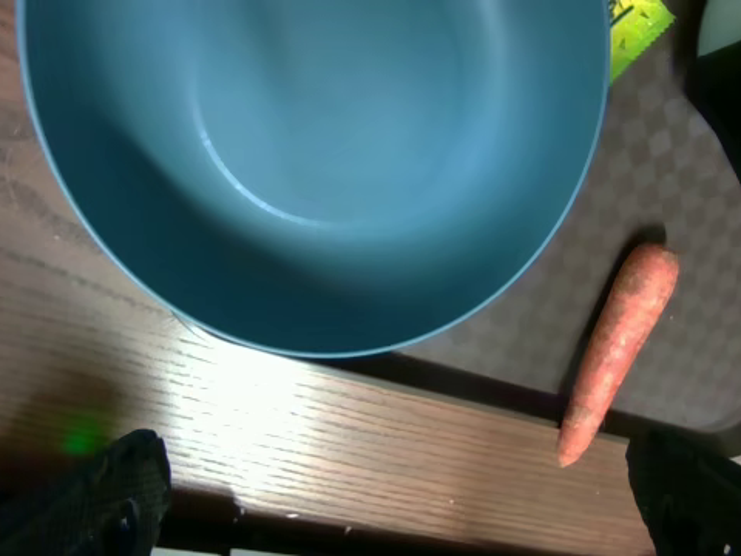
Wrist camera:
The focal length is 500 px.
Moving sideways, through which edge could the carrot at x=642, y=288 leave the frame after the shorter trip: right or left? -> right
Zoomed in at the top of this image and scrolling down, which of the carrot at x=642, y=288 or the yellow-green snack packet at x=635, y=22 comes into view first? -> the yellow-green snack packet
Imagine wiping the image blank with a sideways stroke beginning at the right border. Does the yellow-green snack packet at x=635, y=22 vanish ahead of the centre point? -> yes
